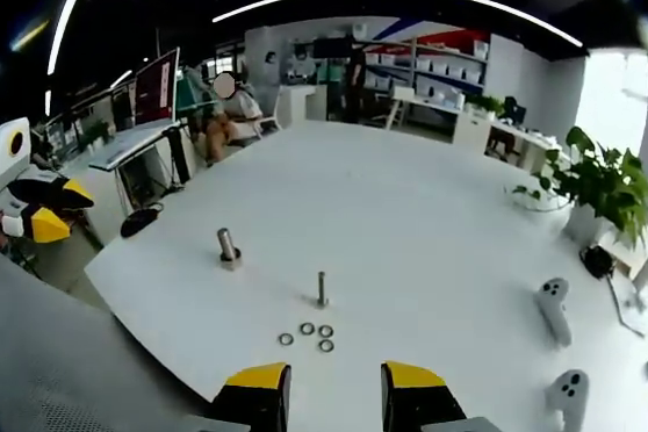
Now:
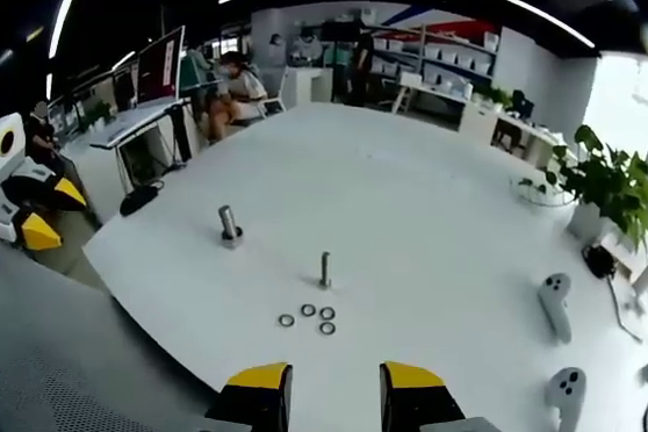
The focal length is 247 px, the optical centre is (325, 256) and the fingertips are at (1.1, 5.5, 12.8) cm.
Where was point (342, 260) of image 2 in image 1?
[338, 278]
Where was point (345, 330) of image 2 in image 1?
[343, 347]
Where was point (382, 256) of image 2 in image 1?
[378, 272]
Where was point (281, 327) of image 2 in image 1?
[280, 346]
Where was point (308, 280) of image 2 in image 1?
[306, 299]
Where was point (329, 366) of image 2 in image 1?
[328, 381]
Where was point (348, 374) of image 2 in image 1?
[348, 388]
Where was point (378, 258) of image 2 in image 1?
[373, 274]
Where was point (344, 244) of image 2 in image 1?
[340, 262]
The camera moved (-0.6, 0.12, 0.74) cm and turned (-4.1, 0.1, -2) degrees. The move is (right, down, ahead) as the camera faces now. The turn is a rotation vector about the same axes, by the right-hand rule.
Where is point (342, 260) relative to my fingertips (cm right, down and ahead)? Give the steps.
Same point in image 1: (338, 278)
Lens distortion: small
Without the rotation = (338, 278) rotated by (4.1, -0.1, 2) degrees = (337, 261)
Parallax in x = 337 - 342 = -5 px, too small to triangulate
Depth ≈ 34.7 cm
Right of the camera = (x - centre x) · depth / focal length = (342 - 325) · 34.7 / 247 = 2.4 cm
Down from the camera = (y - centre y) · depth / focal length = (260 - 256) · 34.7 / 247 = 0.6 cm
Offset = (right, down, depth) - fingertips = (2.4, 0.6, 34.7) - (1.1, 5.5, 12.8) = (1.3, -4.9, 21.9) cm
Would the fingertips close on that exact spot? no
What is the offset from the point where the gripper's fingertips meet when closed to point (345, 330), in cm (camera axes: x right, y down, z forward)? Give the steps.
Same point in image 1: (343, 347)
Lens distortion: small
Without the rotation = (343, 347) rotated by (4.1, -0.1, 2) degrees = (339, 328)
Parallax in x = 339 - 345 = -6 px, too small to triangulate
Depth ≈ 27.5 cm
Right of the camera ≈ 2.3 cm
Down from the camera ≈ 8.5 cm
Offset = (right, down, depth) - fingertips = (2.3, 8.5, 27.5) - (1.1, 5.5, 12.8) = (1.2, 3.0, 14.7) cm
Would the fingertips close on that exact spot? no
